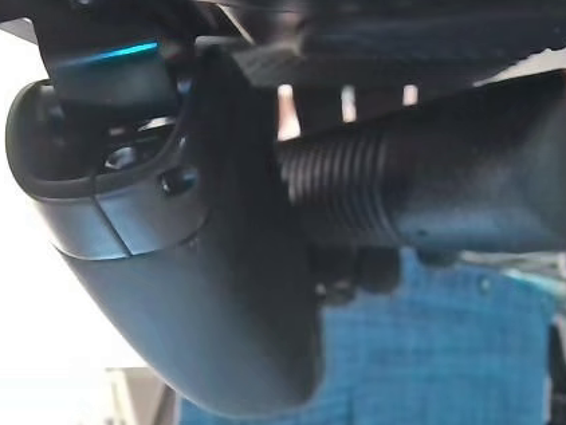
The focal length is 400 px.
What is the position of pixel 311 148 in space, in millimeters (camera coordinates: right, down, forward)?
(7, -14, 90)

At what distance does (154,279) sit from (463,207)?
52 millimetres

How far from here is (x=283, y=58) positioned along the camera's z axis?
70 millimetres

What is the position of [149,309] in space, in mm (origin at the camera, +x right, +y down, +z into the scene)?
(-21, 16, 67)

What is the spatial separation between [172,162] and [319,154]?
1.57 inches

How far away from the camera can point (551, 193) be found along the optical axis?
0.201 ft

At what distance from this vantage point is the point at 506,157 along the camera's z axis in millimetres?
63

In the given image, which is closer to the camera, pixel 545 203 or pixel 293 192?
pixel 545 203

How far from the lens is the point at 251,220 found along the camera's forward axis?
6.5cm

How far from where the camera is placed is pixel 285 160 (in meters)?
0.093

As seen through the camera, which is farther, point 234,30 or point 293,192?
point 293,192

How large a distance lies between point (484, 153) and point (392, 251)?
0.216 ft

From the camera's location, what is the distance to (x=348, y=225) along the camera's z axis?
82 millimetres

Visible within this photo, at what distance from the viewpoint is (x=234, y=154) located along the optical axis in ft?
0.202

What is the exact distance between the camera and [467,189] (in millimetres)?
66

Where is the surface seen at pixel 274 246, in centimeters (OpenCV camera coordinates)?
(-0.1, 0.6, 7.1)

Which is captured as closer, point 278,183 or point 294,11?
point 294,11

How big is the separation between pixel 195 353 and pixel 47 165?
0.128 feet

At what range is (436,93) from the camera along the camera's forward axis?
8.5 centimetres

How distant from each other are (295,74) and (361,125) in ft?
0.060

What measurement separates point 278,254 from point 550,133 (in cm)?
5.0
